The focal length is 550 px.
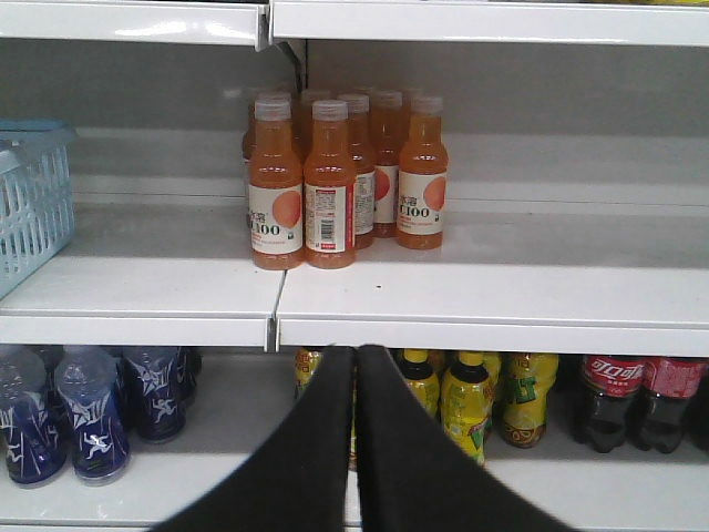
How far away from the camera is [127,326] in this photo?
22.37 inches

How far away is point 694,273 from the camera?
68.9cm

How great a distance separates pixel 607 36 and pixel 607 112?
417 mm

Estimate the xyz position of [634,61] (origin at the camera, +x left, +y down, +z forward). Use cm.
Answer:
(-40.7, -27.4, 79.5)

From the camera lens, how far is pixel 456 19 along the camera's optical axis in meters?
0.448

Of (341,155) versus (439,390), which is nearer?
(341,155)

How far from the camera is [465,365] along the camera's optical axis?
0.690 m

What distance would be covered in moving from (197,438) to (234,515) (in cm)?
83.7

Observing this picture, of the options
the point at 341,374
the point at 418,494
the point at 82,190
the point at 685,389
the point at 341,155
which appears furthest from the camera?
the point at 82,190

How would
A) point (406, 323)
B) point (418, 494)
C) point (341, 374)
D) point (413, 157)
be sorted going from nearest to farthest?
point (418, 494)
point (341, 374)
point (406, 323)
point (413, 157)

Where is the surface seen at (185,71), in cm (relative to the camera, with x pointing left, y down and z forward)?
(24.6, -26.5, 81.2)

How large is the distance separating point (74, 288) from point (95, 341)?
8.1 cm

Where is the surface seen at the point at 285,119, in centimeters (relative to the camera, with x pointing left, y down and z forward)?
(7.6, -14.8, 61.7)

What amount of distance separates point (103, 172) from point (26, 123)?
0.167 m

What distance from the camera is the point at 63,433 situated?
2.477ft

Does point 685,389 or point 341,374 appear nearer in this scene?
point 341,374

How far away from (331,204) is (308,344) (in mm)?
167

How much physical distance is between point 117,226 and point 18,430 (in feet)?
0.957

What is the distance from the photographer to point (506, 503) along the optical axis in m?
0.063

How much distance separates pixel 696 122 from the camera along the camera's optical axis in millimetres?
827

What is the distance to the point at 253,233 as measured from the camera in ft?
2.200

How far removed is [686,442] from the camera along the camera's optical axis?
2.728 ft
